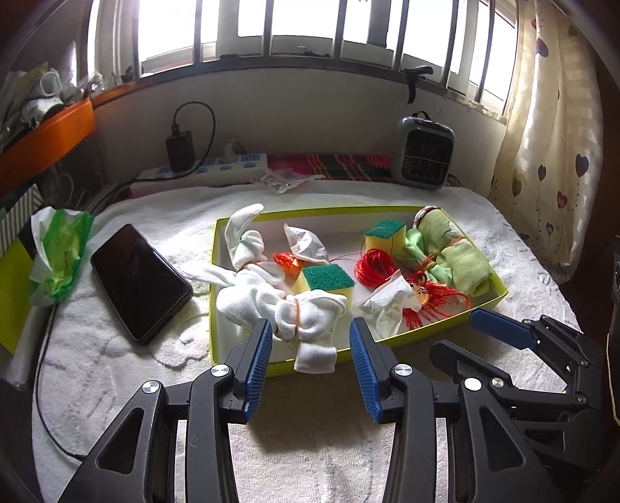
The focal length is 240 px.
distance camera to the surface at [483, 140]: 0.489 m
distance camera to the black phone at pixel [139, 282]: 0.189 m
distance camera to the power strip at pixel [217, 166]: 0.364 m
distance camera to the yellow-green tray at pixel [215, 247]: 0.201 m
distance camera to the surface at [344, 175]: 0.418 m
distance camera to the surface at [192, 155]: 0.356 m
